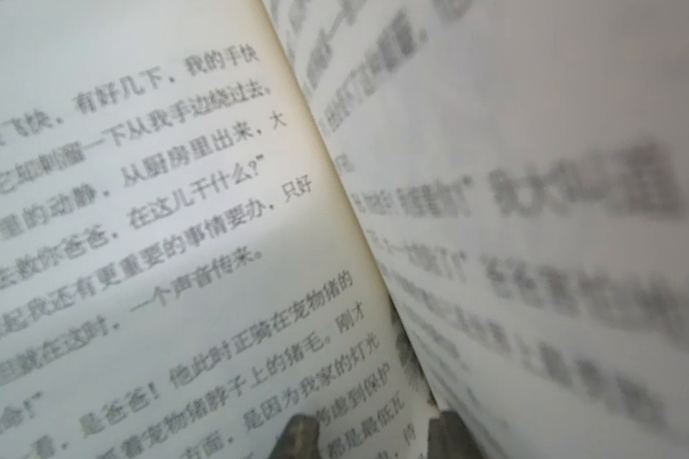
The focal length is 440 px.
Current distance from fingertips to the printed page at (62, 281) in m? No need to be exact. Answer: That's about 0.07 m.
